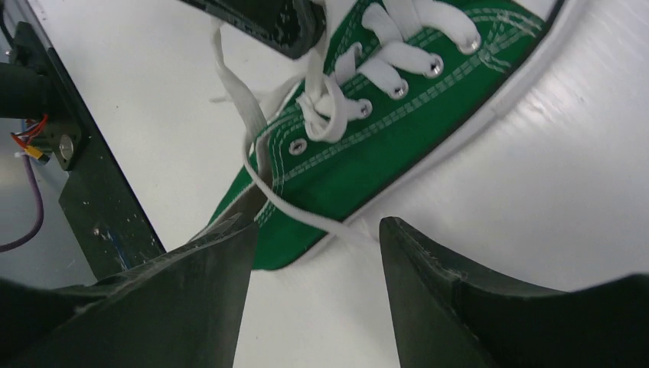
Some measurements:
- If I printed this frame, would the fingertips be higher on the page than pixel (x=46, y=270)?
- Yes.
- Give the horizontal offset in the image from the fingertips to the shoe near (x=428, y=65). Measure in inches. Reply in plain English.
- The lateral shift required before the jaws line up with the shoe near (x=428, y=65) is 1.9 inches to the right.
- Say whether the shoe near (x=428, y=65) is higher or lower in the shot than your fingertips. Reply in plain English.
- The shoe near (x=428, y=65) is higher in the shot.
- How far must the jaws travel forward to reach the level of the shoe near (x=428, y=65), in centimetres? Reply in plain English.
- Depth-wise, along the approach, the shoe near (x=428, y=65) lies in front of the fingers by 4.8 centimetres.
